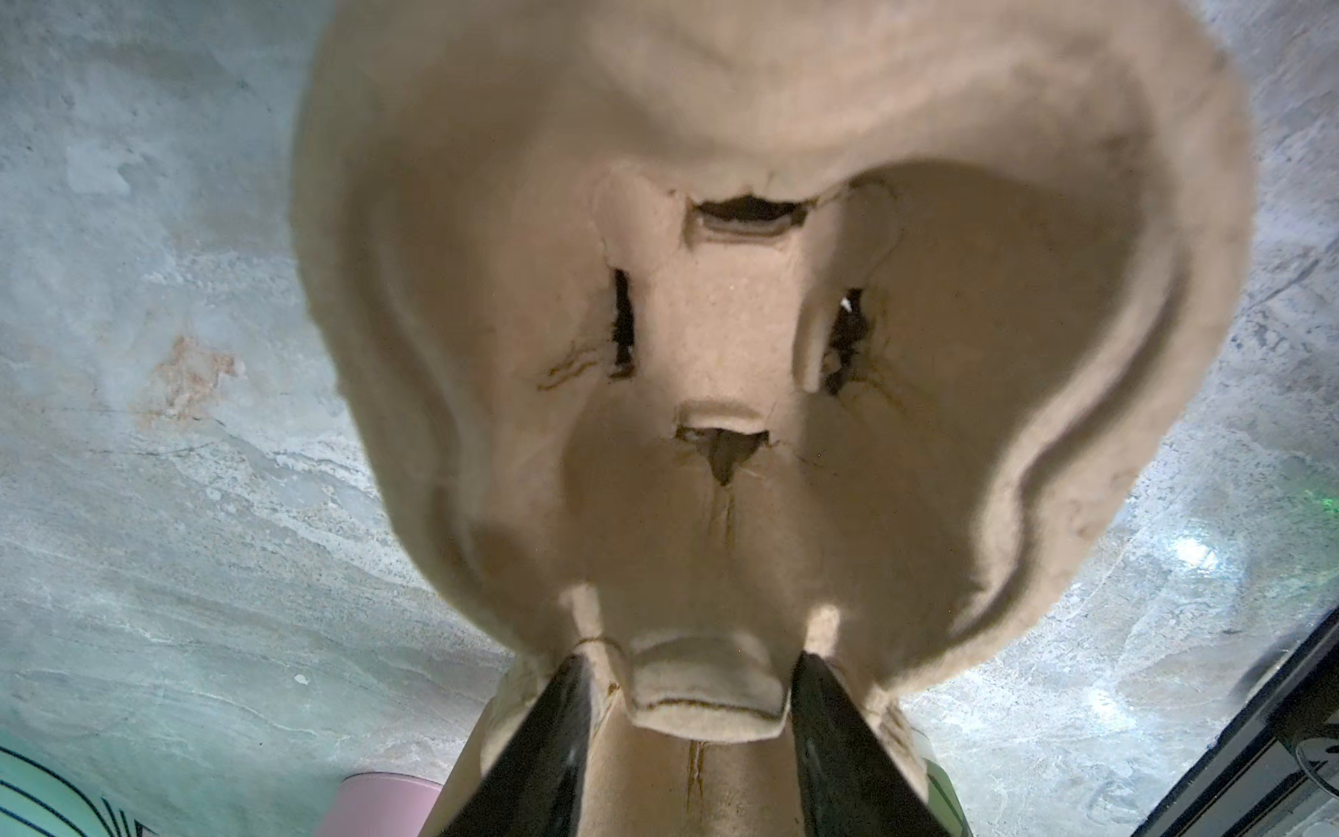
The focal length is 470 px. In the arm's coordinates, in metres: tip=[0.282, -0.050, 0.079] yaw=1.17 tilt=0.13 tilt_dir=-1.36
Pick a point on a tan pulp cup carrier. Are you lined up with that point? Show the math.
Tan pulp cup carrier: at (774, 291)
Where the gripper would land: (683, 681)
Error right in the picture ≈ 0.015 m
Error up in the picture ≈ 0.063 m
Picture right, in the arm's axes = (cos(yaw), sin(yaw)) = (cos(1.17), sin(1.17)) = (0.390, 0.921)
Picture up, in the arm's axes = (-sin(yaw), cos(yaw)) = (-0.921, 0.390)
Move = error right × picture right + error up × picture up = 0.015 × (0.390, 0.921) + 0.063 × (-0.921, 0.390) = (-0.052, 0.038) m
Target = tip + move = (0.282, -0.050) + (-0.052, 0.038) = (0.230, -0.012) m
Distance to move = √((-0.052)² + 0.038²) = 0.064 m
Lined up (within 0.02 m)? 0.064 ≥ 0.02, so no
